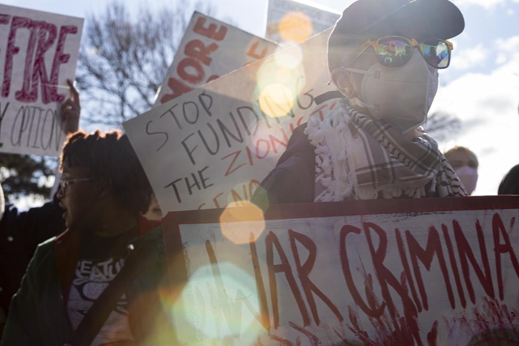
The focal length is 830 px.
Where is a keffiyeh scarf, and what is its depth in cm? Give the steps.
Position in the image: (376, 159)
Edges: (311, 142), (463, 187)
Apparent size = √((463 − 311)² + (187 − 142)²) = 159 px
Physical size ≈ 25.6 cm
Distance from the camera = focal length × physical size / apparent size = 830 × 25.6 / 159 = 133.6 cm
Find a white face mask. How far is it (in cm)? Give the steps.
Position in the image: (399, 92)
Edges: (359, 95), (437, 89)
Apparent size = √((437 − 359)² + (95 − 89)²) = 78 px
Physical size ≈ 12.9 cm
Distance from the camera = focal length × physical size / apparent size = 830 × 12.9 / 78 = 137.3 cm
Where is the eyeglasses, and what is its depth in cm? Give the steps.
Position in the image: (404, 50)
Edges: (361, 49), (450, 52)
Apparent size = √((450 − 361)² + (52 − 49)²) = 89 px
Physical size ≈ 14.6 cm
Distance from the camera = focal length × physical size / apparent size = 830 × 14.6 / 89 = 136.2 cm
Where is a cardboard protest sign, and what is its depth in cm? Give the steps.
Position in the image: (230, 128)
Edges: (151, 182), (325, 61)
Apparent size = √((325 − 151)² + (182 − 61)²) = 212 px
Physical size ≈ 49.6 cm
Distance from the camera = focal length × physical size / apparent size = 830 × 49.6 / 212 = 194.2 cm
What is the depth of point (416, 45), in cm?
137.7
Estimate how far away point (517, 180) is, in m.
1.833
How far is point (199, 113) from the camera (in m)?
1.972
